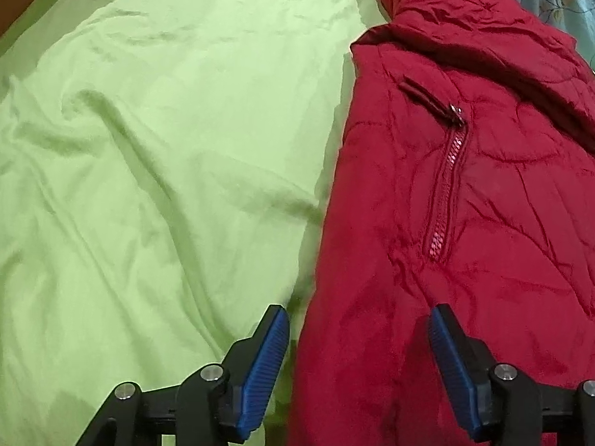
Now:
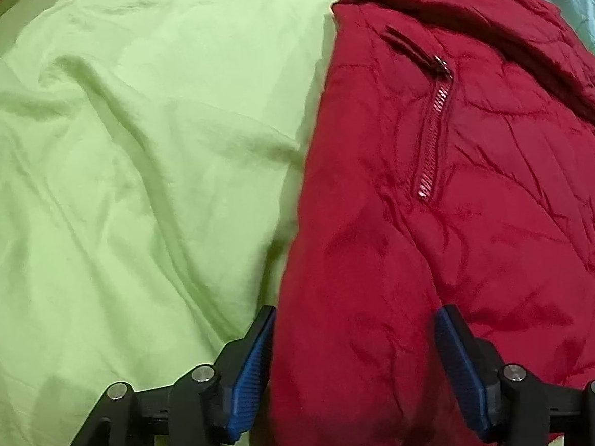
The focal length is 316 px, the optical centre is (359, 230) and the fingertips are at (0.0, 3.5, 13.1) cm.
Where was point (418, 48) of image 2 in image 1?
[434, 98]
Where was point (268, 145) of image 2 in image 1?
[288, 200]
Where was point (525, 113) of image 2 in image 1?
[537, 160]
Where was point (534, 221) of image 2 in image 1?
[538, 273]
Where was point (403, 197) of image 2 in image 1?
[414, 256]
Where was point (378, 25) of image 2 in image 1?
[395, 71]
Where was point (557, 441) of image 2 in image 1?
out of view
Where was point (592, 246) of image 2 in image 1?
out of view
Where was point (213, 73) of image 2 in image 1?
[234, 119]
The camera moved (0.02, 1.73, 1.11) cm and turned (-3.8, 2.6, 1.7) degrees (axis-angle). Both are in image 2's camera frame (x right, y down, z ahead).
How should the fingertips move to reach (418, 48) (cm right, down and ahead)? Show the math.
Same point in image 1: (434, 98)
Lens distortion: too large to triangulate
Estimated depth ≈ 18.8 cm
Right of the camera ≈ 4.0 cm
Down from the camera ≈ -12.4 cm
From the fingertips = (right, down, depth) - fingertips = (4.0, -12.4, 18.8) - (0.0, 3.5, 13.1) = (4.0, -15.9, 5.7) cm
Between the fingers? no
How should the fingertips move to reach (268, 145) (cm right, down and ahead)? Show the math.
Same point in image 1: (288, 200)
Lens distortion: too large to triangulate
Estimated depth ≈ 15.1 cm
Right of the camera ≈ -4.6 cm
Down from the camera ≈ -4.3 cm
From the fingertips = (right, down, depth) - fingertips = (-4.6, -4.3, 15.1) - (0.0, 3.5, 13.1) = (-4.6, -7.8, 2.0) cm
Between the fingers? no
